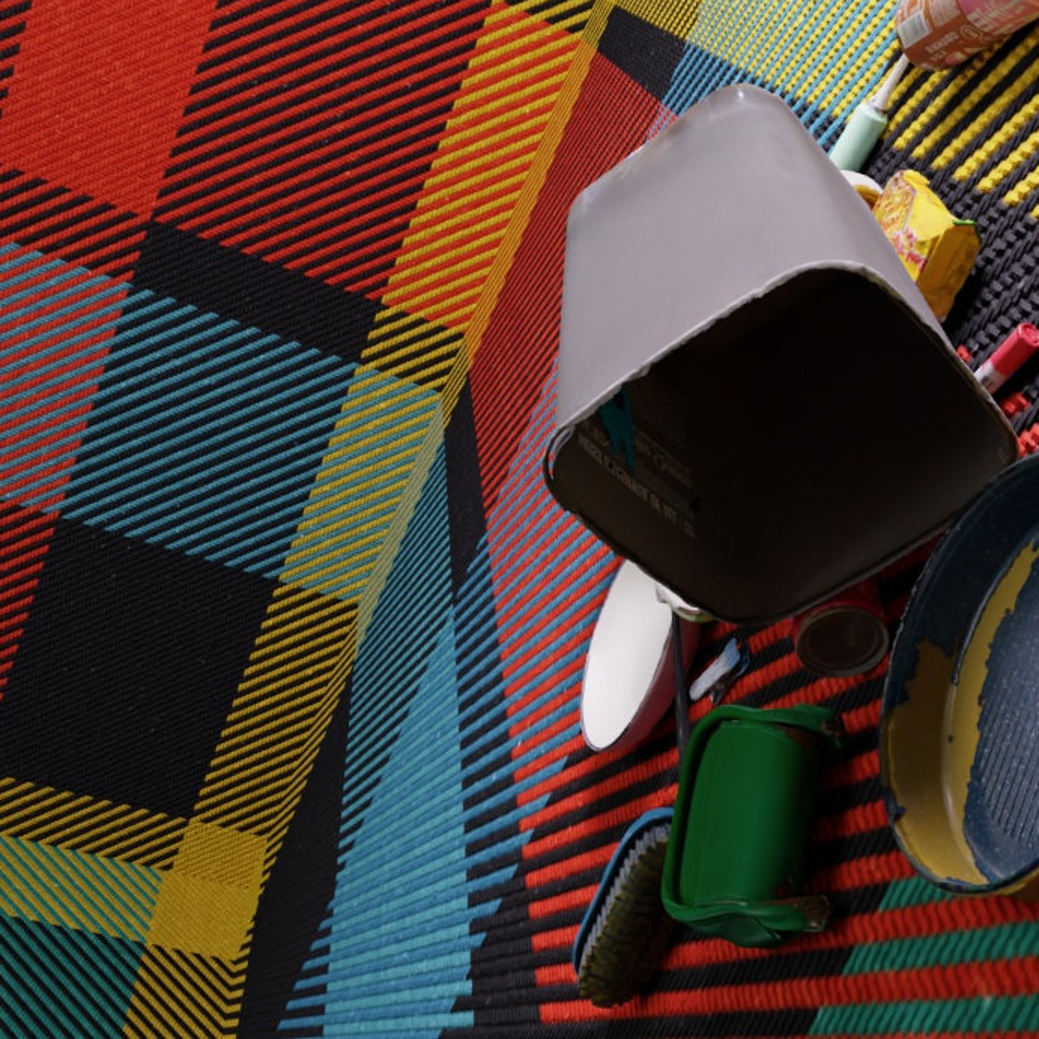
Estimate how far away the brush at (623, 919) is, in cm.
92.9
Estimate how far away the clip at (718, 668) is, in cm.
96.3
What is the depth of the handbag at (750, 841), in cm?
77.7
